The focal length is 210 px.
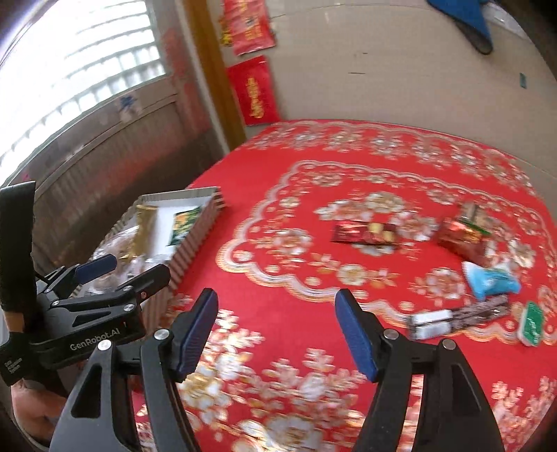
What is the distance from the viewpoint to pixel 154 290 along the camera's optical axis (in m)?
0.14

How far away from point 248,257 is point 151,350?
0.20m

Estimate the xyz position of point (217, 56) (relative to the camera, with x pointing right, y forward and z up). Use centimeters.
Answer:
(-21.1, 55.1, 64.3)

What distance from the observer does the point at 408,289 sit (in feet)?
0.61

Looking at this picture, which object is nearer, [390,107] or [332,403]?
[332,403]

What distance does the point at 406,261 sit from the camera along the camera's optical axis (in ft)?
0.69

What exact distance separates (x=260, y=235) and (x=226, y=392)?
19.9cm

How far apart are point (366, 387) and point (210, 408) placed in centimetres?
13.9

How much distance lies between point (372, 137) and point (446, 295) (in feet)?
1.38

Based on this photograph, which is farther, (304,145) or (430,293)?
(304,145)

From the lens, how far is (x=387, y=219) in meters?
0.26

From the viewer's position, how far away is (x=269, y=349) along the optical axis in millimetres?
179

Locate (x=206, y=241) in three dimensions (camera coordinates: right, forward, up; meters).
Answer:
(-0.101, 0.304, -0.010)

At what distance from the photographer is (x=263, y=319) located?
20.3 centimetres

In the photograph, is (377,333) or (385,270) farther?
(385,270)

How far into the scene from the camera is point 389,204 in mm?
278

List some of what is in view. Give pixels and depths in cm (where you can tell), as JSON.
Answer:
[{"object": "dark bar", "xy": [459, 315]}, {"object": "box", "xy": [195, 236], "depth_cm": 28.4}, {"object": "red flowered cloth", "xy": [313, 195], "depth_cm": 32.6}, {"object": "dark red packet", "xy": [366, 233], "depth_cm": 23.9}, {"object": "small green packet", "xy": [531, 323]}, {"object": "blue packet", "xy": [491, 280]}]

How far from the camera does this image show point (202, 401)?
147 mm
